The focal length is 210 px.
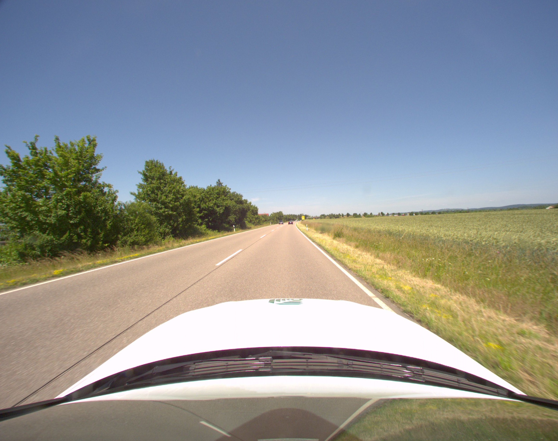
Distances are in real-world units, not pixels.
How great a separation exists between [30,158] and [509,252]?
2105cm

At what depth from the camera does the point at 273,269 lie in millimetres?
6641

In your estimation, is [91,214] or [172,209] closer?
[91,214]

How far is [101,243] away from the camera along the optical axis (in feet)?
38.8

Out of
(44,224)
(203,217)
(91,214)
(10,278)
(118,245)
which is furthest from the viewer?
(203,217)

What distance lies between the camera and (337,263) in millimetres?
7448

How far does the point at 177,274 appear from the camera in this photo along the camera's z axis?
615 cm

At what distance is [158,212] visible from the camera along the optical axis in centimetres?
1898

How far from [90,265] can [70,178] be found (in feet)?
19.8

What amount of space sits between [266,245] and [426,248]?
332 inches

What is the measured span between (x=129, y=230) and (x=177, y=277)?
12701 millimetres

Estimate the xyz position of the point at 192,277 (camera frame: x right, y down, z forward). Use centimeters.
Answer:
(-252, 160, 585)

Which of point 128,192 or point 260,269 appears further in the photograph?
point 128,192

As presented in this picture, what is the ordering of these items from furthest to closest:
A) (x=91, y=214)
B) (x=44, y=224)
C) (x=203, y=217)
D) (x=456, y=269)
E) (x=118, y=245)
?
(x=203, y=217) > (x=118, y=245) > (x=91, y=214) > (x=44, y=224) > (x=456, y=269)

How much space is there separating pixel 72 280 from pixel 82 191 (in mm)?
8652

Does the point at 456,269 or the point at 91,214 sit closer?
the point at 456,269

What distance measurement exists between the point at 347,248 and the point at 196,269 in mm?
8285

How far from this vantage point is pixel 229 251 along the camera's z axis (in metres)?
10.7

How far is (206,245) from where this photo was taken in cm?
1398

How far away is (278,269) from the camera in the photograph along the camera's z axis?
6.60 meters

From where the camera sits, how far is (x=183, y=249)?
12.0 m

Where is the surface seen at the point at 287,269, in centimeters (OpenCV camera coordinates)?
(14, 158, 665)

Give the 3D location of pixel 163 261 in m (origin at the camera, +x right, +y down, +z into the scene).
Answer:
(-4.72, 1.66, 8.28)
